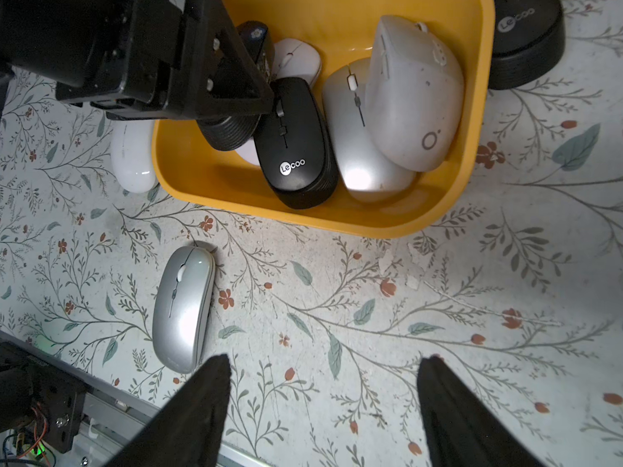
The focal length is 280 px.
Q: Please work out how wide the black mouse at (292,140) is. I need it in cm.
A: The black mouse at (292,140): about 5.8 cm.
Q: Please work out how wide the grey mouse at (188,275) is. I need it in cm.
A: The grey mouse at (188,275): about 5.4 cm.
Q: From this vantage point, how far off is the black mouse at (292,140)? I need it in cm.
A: The camera is 22.1 cm from the black mouse at (292,140).
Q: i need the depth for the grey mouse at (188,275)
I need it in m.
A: I'd say 0.270 m.
